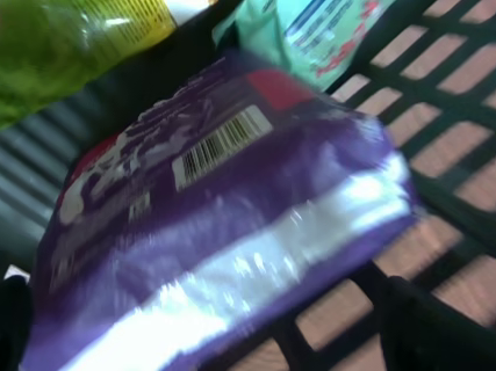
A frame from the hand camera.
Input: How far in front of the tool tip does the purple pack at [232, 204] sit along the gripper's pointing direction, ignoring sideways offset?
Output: 14 millimetres ahead.
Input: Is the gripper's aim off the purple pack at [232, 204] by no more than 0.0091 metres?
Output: Nope
